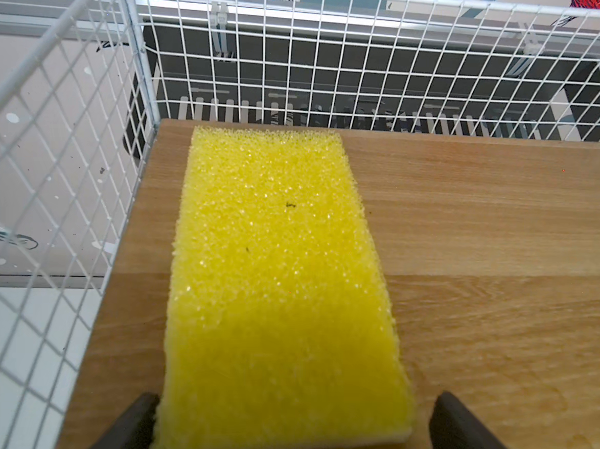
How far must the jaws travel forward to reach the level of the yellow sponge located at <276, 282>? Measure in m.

0.025 metres.

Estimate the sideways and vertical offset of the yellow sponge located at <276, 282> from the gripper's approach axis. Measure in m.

Left 0.004 metres, then up 0.021 metres.

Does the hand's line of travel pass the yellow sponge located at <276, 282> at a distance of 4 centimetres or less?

Yes.

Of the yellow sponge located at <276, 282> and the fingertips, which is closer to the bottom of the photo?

The fingertips.

